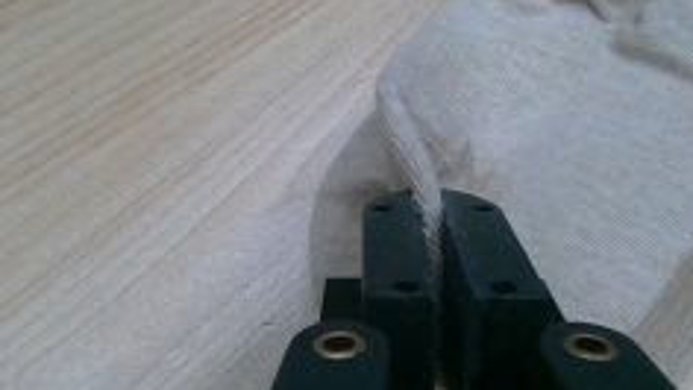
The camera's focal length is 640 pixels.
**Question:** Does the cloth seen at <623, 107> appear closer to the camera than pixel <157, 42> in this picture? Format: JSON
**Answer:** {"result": true}

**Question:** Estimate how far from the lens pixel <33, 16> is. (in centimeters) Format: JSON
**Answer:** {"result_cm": 19.6}

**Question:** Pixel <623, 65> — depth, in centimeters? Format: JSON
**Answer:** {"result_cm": 15.0}

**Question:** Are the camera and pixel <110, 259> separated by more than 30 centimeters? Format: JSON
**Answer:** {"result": false}

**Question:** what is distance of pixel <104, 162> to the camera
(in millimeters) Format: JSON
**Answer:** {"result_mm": 169}

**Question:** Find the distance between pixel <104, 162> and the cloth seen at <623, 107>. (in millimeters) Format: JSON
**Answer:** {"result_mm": 128}

